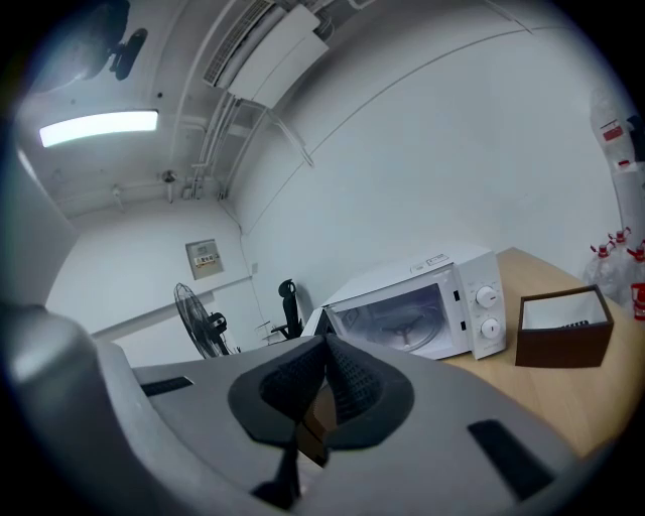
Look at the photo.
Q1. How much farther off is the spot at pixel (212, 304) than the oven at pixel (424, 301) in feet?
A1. 4.7 ft

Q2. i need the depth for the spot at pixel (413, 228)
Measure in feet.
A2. 3.4 ft

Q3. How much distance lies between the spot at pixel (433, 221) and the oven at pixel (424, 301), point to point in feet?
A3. 2.3 ft

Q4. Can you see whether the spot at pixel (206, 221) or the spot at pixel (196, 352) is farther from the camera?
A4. the spot at pixel (206, 221)

